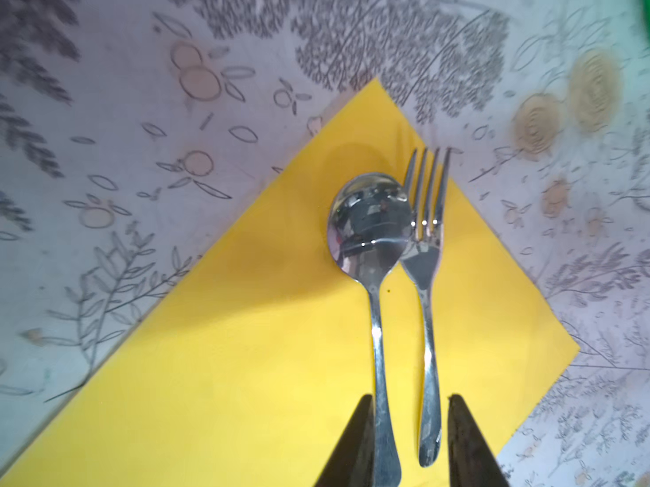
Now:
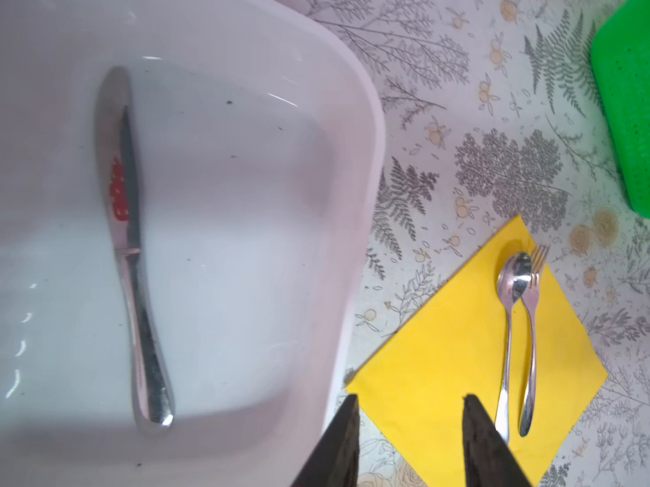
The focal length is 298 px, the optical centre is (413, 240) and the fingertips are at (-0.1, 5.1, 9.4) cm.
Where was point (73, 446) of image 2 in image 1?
out of view
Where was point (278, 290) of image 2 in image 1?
out of view
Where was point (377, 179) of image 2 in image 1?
out of view
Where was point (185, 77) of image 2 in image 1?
out of view
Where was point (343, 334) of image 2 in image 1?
out of view
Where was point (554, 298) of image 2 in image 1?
[476, 250]
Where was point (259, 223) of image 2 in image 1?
out of view
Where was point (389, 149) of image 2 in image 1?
out of view
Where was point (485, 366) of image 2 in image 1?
[336, 392]
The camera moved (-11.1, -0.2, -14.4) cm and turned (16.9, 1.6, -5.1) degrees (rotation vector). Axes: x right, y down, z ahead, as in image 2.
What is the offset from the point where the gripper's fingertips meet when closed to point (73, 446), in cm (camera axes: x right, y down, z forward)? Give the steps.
Match in image 1: out of view, so can't triangulate
Estimated depth: about 15.7 cm
Right of the camera: about -18.1 cm
Down from the camera: about 10.2 cm
Offset = (right, down, depth) - fingertips = (-18.1, 10.2, 15.7) - (-0.1, 5.1, 9.4) = (-18.0, 5.1, 6.3) cm
Between the fingers? no
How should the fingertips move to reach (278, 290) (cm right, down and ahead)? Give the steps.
Match in image 1: out of view, so can't triangulate
Estimated depth: about 19.6 cm
Right of the camera: about -8.9 cm
Down from the camera: about 3.1 cm
Offset = (right, down, depth) - fingertips = (-8.9, 3.1, 19.6) - (-0.1, 5.1, 9.4) = (-8.8, -2.0, 10.2) cm
Between the fingers? no
